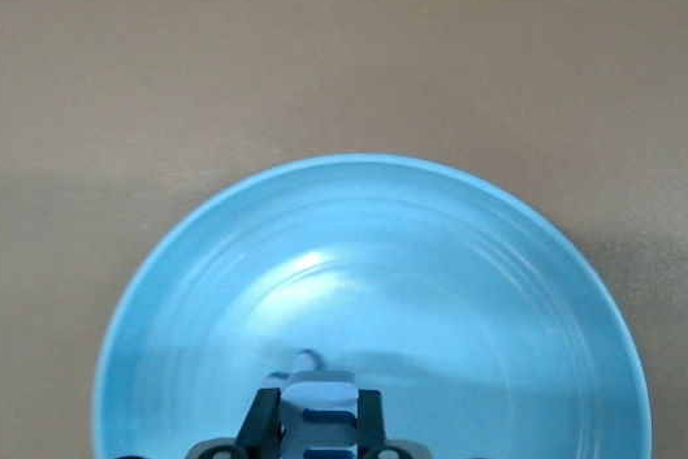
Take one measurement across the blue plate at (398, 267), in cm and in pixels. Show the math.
Physical span ~ 18.3 cm
Edge pixels: (128, 289), (643, 373)
Apparent span = sqrt((643 - 128)**2 + (373 - 289)**2) = 522 px
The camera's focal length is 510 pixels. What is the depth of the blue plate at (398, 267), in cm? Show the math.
Depth = focal length * physical span / apparent span = 510 * 18.3 / 522 = 17.9 cm
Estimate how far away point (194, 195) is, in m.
0.207
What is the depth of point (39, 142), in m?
0.213
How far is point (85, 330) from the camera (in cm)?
21.3
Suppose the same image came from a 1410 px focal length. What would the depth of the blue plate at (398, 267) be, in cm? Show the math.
Depth = focal length * physical span / apparent span = 1410 * 18.3 / 522 = 49.4 cm
